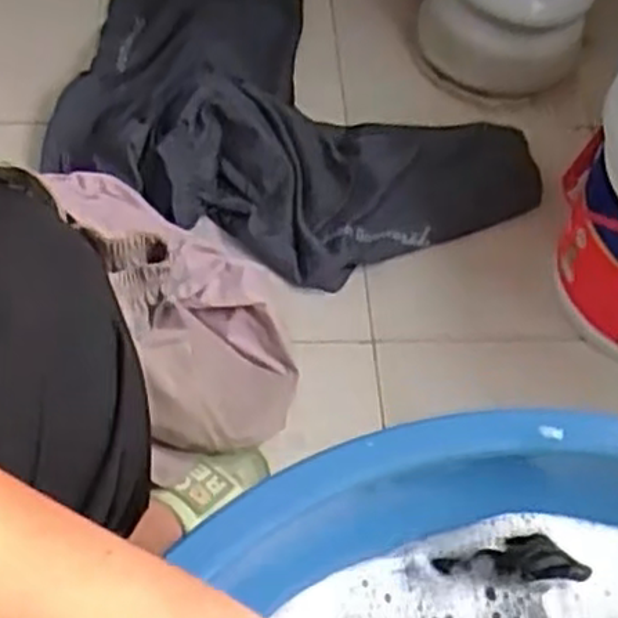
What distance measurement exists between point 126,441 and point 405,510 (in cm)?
14.9

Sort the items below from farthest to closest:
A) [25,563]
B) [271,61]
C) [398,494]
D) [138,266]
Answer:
[271,61], [138,266], [398,494], [25,563]

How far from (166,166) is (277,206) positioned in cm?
12.7

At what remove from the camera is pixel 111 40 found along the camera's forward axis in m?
1.132

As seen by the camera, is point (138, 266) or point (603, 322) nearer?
point (138, 266)

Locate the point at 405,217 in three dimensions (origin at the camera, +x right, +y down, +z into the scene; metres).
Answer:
(0.104, -0.098, 1.023)

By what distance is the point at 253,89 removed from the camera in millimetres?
1074

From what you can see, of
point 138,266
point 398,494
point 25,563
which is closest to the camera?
point 25,563

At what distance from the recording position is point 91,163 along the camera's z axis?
0.960m

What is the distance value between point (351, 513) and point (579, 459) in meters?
0.115

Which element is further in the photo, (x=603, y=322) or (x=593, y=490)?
(x=603, y=322)

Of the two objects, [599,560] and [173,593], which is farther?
[599,560]

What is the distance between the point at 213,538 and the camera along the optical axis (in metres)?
0.389

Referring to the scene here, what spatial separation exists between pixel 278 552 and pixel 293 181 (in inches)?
26.22

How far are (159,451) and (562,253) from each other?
1.566 feet

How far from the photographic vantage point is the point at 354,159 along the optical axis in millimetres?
1029

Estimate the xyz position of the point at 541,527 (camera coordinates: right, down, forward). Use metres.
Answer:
(0.116, 0.111, 0.465)

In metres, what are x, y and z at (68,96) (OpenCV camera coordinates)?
(-0.285, -0.250, 1.084)

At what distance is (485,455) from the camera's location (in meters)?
0.440

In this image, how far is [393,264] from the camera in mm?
1012

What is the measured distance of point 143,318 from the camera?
2.476 ft

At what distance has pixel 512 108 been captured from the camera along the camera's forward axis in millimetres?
1163

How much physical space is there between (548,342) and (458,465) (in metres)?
0.579
